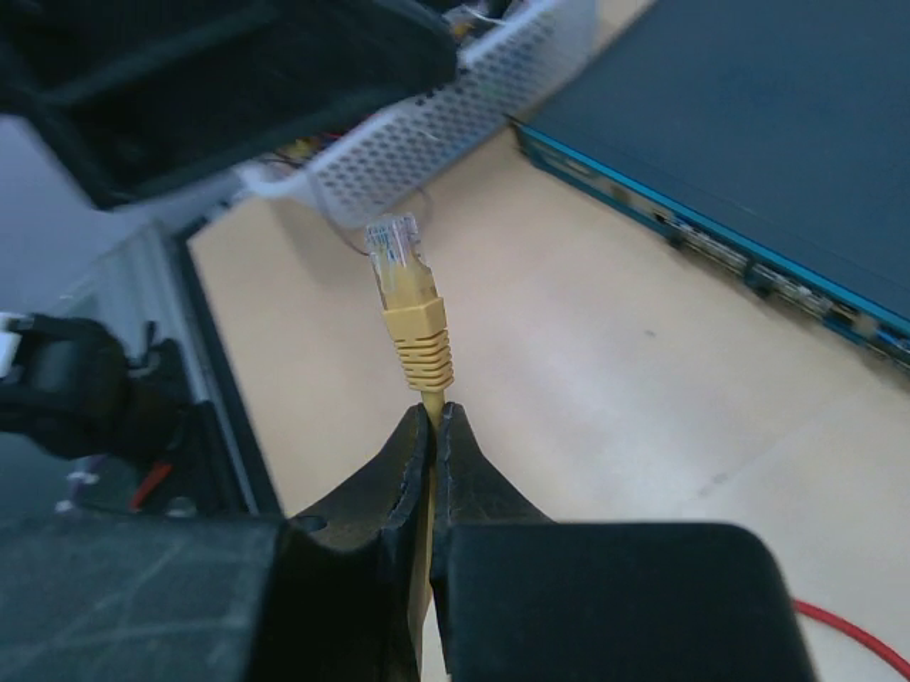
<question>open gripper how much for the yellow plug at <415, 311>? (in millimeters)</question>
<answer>Close to 14 millimeters.</answer>
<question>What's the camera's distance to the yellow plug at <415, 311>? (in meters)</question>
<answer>Roughly 0.131 meters.</answer>
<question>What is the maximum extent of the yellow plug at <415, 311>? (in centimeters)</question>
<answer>I make the yellow plug at <415, 311> about 4.6 centimeters.</answer>
